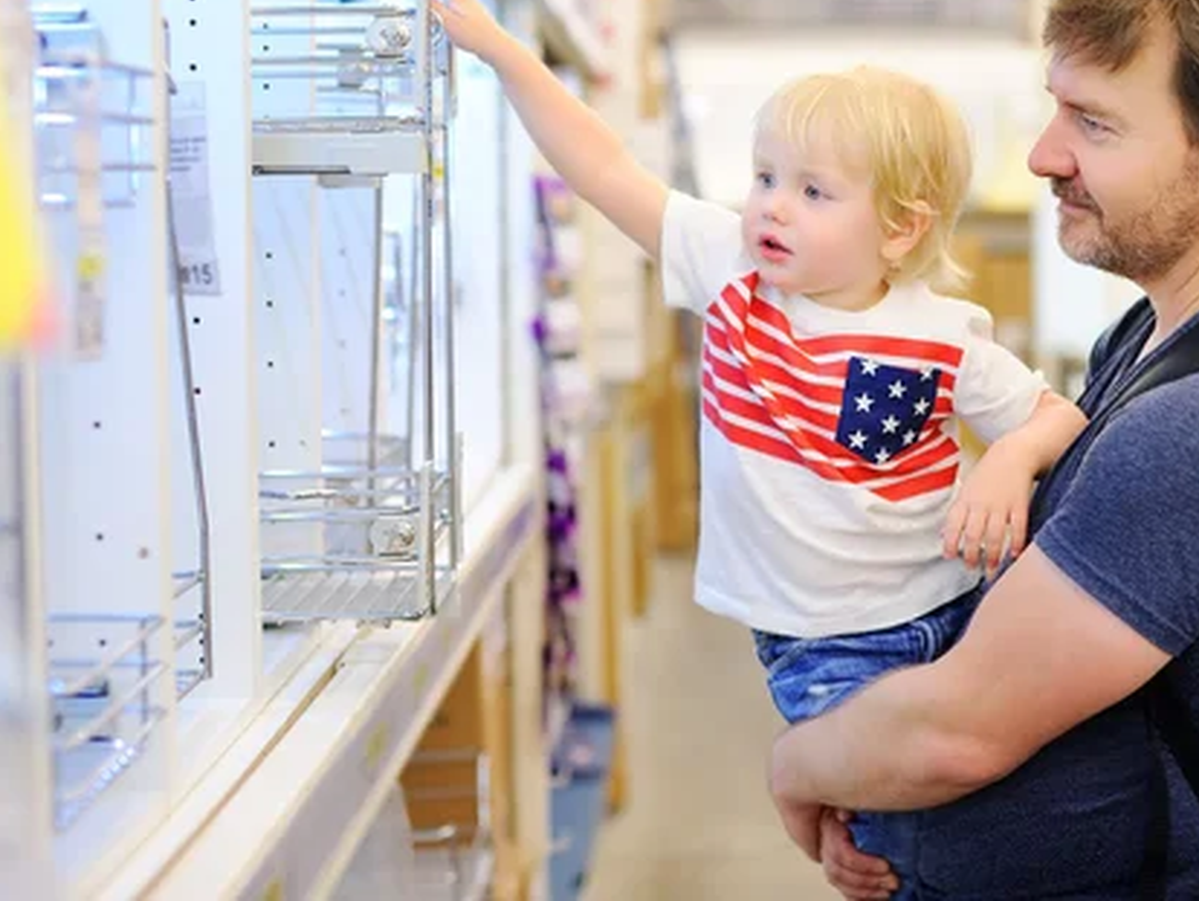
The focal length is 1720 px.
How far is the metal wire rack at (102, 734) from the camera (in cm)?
117.1
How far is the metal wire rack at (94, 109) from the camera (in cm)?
106.6
